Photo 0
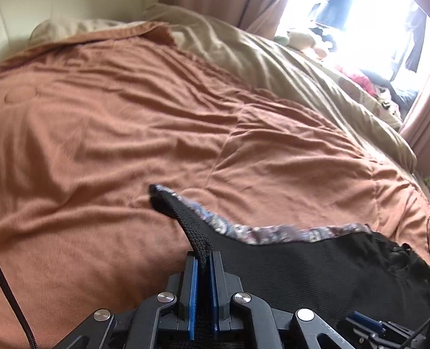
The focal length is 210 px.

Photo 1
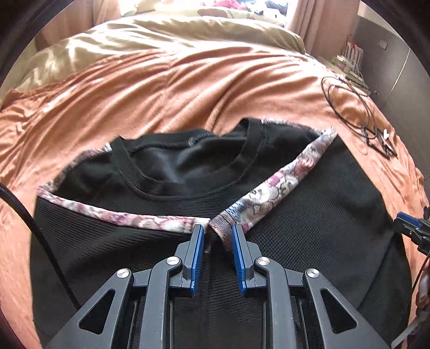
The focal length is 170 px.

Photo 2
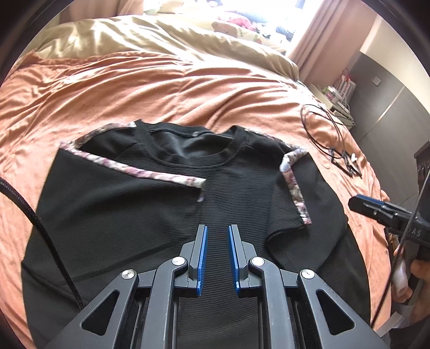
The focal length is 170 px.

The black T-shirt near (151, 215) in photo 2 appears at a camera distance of 18 cm.
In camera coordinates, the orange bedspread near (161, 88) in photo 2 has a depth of 30 cm.
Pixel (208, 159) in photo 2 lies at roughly 25 cm from the camera.
